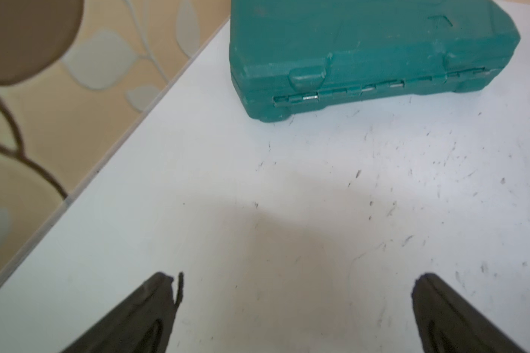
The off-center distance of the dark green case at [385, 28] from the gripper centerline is 8 cm to the right.
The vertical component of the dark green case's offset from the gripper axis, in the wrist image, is 7 cm up.
